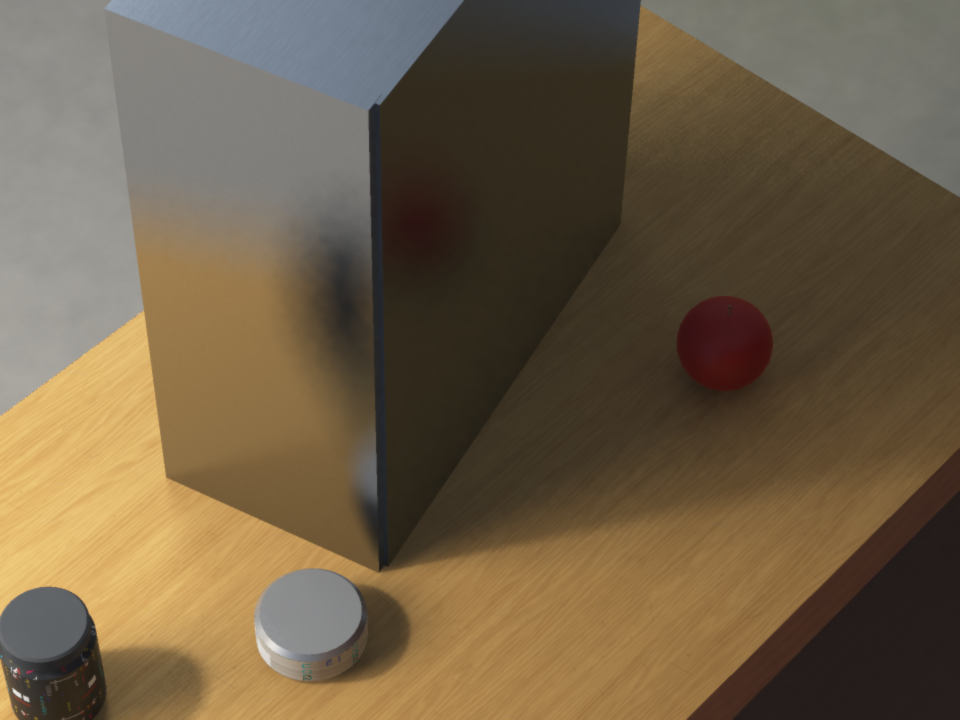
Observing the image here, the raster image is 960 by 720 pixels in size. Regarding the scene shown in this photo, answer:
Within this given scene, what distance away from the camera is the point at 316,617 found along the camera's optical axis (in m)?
1.823

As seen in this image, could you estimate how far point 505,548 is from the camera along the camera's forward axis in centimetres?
191.1

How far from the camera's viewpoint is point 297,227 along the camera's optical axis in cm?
163.3

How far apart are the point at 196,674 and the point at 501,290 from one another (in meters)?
0.377

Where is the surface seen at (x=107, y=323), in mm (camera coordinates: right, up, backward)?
(-460, 45, -3000)

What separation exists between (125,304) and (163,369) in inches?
47.30

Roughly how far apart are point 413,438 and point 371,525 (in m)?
0.076

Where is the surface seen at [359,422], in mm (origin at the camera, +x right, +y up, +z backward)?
(-87, -45, -1760)

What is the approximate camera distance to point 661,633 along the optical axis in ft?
6.108

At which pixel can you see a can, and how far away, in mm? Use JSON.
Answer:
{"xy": [311, 624], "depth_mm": 1819}

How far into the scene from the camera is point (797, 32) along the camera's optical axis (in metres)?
3.367

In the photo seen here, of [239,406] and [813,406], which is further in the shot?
[813,406]

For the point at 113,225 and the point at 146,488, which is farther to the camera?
the point at 113,225

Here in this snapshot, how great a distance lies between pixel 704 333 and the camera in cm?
197.2

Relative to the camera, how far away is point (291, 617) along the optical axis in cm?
182.3

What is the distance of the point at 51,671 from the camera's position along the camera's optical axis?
1.731m

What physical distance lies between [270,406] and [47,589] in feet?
0.689

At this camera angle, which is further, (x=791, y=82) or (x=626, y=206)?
(x=791, y=82)
